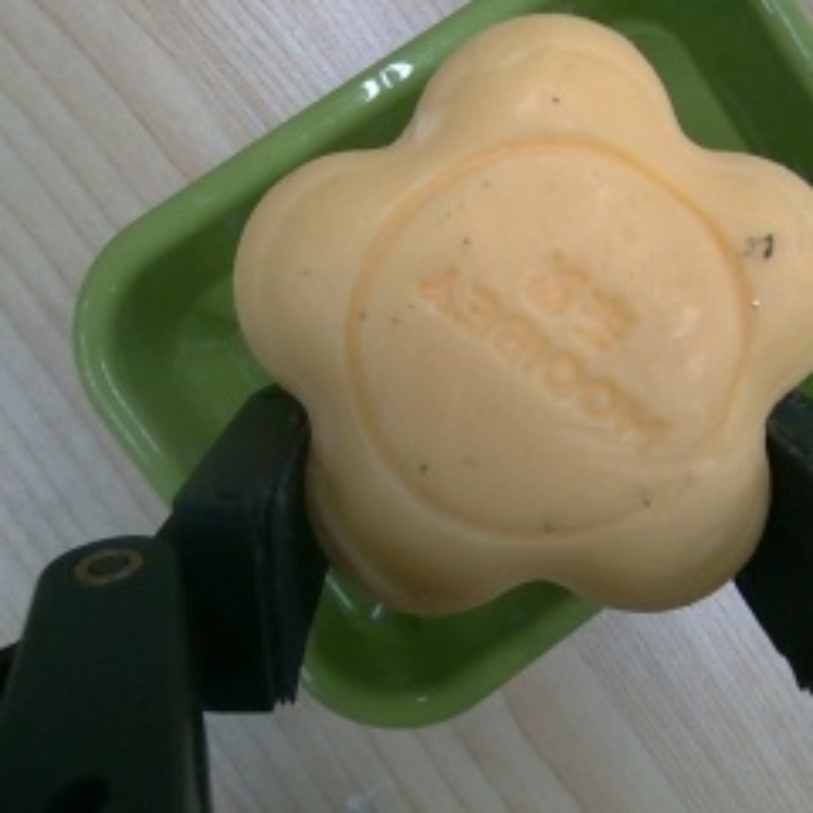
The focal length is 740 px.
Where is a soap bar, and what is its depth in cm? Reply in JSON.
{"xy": [543, 282], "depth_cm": 6.6}
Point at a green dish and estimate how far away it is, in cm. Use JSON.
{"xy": [398, 669], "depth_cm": 11.1}
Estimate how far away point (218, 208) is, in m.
0.11
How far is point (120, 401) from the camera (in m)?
0.11
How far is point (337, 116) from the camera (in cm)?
10.9
